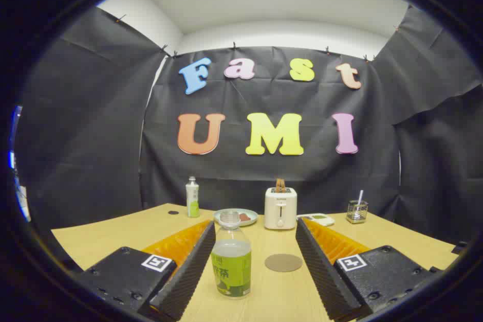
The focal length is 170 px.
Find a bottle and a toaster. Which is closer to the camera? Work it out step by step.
Bottle: pixel (231, 258), depth ≈ 18.3 cm
Toaster: pixel (280, 208), depth ≈ 59.2 cm
Depths: 18.3 < 59.2
Closer: bottle
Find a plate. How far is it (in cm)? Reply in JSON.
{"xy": [254, 219], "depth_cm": 67.0}
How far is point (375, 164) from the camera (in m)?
0.925
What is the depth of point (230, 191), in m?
0.944
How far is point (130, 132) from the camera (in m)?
0.836
